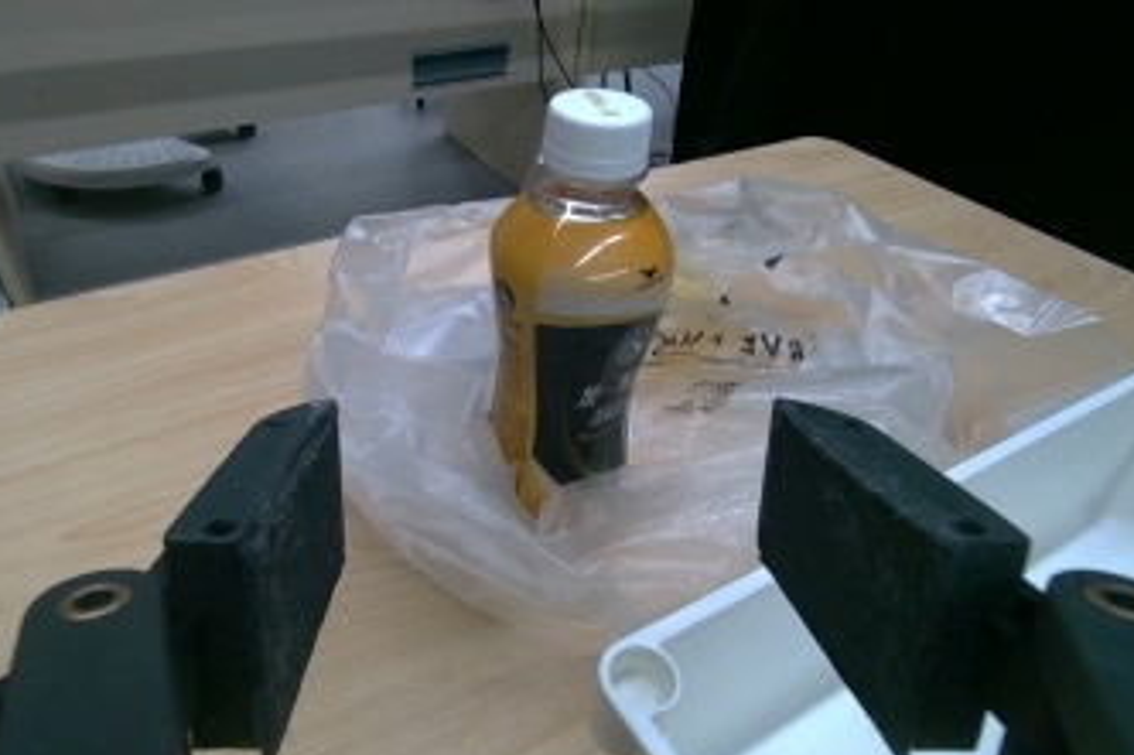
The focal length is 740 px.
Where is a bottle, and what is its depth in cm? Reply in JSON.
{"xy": [582, 257], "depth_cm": 21.1}
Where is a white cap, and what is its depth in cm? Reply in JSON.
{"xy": [599, 121], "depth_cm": 19.6}
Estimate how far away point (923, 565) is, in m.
0.070
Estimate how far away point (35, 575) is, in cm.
27.8
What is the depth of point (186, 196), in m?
1.780
